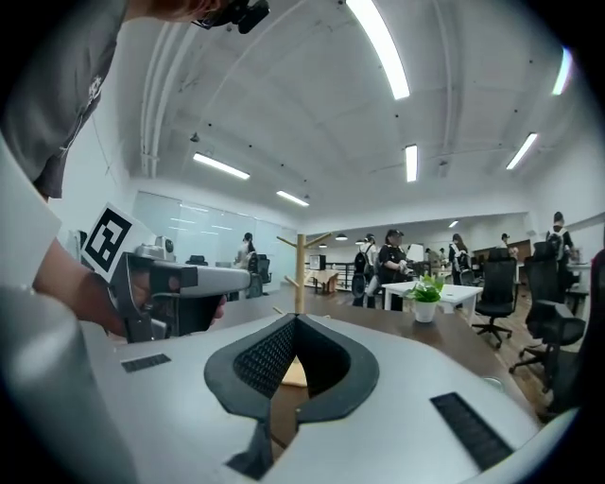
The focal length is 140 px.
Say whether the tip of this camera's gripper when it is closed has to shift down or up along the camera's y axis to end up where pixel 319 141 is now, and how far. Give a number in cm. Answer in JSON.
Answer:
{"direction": "up", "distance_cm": 232.7}

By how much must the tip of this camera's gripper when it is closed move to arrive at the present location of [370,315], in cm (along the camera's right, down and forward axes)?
(37.1, 32.5, 54.4)

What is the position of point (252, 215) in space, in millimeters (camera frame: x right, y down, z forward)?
(-1459, -851, 4264)

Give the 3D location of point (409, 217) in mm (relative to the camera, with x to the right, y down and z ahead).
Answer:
(3164, -710, 3496)

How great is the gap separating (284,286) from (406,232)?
4879 mm

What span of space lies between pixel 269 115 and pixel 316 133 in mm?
1016

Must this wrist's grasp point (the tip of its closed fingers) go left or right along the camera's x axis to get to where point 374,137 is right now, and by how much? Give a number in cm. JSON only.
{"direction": "right", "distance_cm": 162.0}

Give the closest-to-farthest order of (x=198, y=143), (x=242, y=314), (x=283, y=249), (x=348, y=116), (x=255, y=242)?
1. (x=242, y=314)
2. (x=348, y=116)
3. (x=198, y=143)
4. (x=255, y=242)
5. (x=283, y=249)

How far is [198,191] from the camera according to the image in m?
3.04

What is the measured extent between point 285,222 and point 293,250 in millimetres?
1133

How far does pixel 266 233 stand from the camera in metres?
4.60

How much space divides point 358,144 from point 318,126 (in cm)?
102.8

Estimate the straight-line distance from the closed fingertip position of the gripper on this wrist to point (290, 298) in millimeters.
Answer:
1027

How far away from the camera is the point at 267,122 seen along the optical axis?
2320 mm

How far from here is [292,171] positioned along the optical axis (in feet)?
13.12

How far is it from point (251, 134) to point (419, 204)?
15.430 ft

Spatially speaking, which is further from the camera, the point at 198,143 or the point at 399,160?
the point at 399,160

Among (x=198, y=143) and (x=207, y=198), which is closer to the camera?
(x=198, y=143)

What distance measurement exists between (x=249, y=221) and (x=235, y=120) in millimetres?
2687

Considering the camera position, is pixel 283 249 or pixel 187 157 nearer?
pixel 187 157

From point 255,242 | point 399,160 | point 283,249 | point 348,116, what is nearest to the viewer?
point 348,116

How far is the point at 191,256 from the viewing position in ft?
9.12

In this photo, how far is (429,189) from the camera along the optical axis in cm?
311.5

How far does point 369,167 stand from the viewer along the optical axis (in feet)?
11.36

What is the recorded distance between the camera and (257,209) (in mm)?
4401

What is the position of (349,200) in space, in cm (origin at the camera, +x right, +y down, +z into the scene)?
(168.8, -142.6, 463.9)

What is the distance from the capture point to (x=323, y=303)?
0.89 meters
